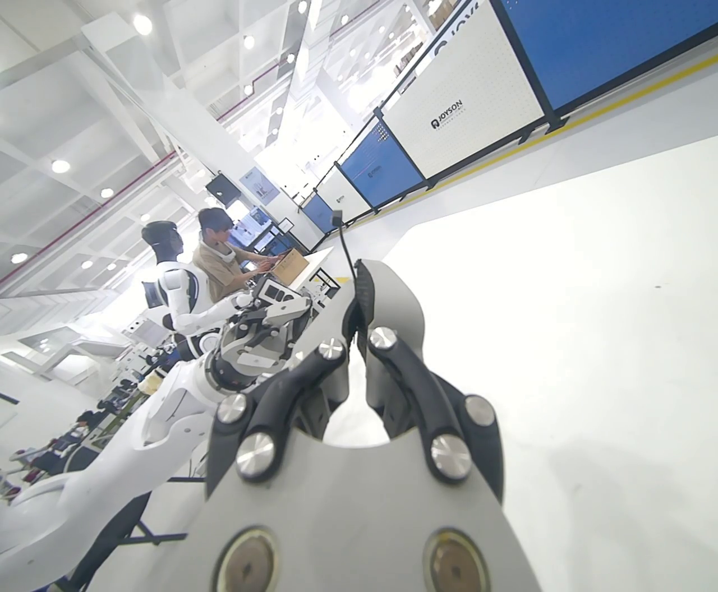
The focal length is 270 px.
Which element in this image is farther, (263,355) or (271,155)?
(271,155)

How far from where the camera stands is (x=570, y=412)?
202 millimetres

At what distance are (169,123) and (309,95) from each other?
3086mm

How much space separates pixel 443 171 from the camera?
293.2 cm

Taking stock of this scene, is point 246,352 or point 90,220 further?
point 90,220

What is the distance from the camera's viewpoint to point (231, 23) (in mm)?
4036

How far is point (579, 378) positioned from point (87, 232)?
23.533 ft

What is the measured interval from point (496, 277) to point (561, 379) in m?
0.173

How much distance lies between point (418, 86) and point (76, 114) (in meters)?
4.891

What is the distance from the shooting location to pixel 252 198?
13.790ft

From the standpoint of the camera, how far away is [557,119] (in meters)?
1.958

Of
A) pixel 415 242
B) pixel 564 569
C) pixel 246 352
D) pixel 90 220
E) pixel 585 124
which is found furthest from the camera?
pixel 90 220

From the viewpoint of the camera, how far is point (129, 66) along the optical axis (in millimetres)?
3170

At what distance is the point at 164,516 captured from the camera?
2.096 metres

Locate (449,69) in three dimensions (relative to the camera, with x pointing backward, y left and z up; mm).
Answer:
(-2098, -703, 1774)

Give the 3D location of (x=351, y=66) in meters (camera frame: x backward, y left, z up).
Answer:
(-5.255, 0.270, 4.523)

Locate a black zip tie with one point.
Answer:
(343, 241)

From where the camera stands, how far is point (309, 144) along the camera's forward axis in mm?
5911
